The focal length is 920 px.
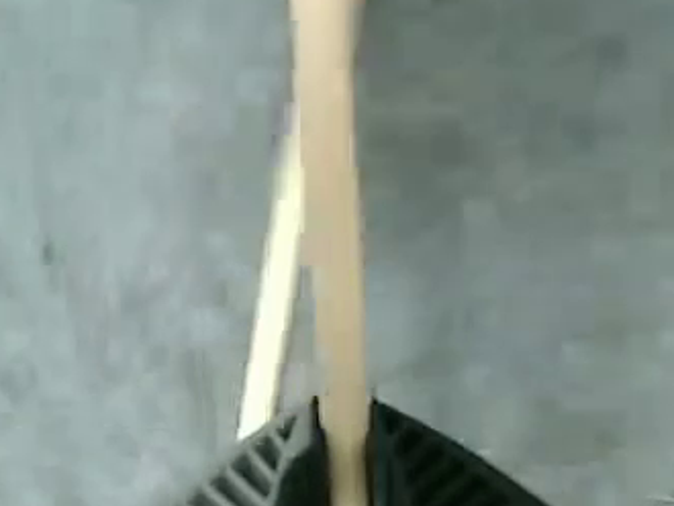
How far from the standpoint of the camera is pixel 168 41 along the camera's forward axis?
16.7 cm

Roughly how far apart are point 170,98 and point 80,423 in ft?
0.213

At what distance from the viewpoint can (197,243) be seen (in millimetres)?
174

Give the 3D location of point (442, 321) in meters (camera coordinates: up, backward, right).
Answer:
(-0.013, -0.174, 0.020)

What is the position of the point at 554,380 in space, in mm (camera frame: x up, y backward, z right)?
(-25, -174, 42)

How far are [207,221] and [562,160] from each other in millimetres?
66

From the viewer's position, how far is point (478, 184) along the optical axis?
16.8 centimetres

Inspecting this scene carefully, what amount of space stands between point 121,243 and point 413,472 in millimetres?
87

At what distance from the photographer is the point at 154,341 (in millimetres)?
179

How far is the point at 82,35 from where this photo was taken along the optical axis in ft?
0.551

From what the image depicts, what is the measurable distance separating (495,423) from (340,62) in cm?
9.7

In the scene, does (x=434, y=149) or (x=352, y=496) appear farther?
(x=434, y=149)

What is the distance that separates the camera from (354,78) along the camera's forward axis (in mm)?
166

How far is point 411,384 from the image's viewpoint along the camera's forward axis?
17.7cm

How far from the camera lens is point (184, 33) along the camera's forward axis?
0.546 ft

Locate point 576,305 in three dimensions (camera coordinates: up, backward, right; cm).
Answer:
(-1.0, -17.1, 4.5)

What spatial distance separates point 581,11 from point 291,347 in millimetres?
81

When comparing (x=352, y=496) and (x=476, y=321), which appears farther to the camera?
(x=476, y=321)

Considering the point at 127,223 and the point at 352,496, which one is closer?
the point at 352,496

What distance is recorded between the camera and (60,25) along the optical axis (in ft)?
0.551

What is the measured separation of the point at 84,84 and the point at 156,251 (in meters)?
0.032
